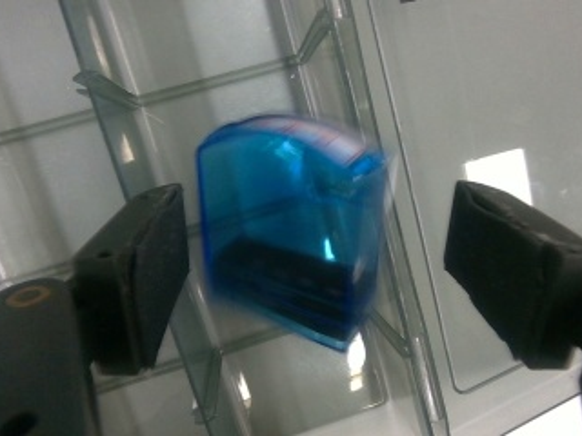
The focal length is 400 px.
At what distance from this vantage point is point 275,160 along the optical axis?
0.387 feet

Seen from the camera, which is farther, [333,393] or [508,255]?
[333,393]

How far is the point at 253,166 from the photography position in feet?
0.392

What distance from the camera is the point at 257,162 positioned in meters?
0.119

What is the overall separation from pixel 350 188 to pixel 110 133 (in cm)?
8.7

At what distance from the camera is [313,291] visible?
0.413 feet

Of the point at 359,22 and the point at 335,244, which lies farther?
the point at 359,22

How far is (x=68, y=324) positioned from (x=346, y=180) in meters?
0.075

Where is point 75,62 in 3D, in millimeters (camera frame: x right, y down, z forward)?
(-73, -53, 133)

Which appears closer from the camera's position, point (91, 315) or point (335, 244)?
point (91, 315)

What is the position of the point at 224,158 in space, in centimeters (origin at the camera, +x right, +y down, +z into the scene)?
(-2.0, -1.8, 12.1)

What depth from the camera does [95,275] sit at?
68 millimetres

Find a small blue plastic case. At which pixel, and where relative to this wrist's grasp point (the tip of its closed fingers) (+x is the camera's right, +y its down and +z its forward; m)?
(291,238), offset (-0.008, 0.000, 0.012)

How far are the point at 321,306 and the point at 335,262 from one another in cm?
1.5

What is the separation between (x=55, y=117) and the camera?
13.5 centimetres

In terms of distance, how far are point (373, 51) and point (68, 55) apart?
0.107 meters

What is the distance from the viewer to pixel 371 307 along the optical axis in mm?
160

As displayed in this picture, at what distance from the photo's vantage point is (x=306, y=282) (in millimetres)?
126
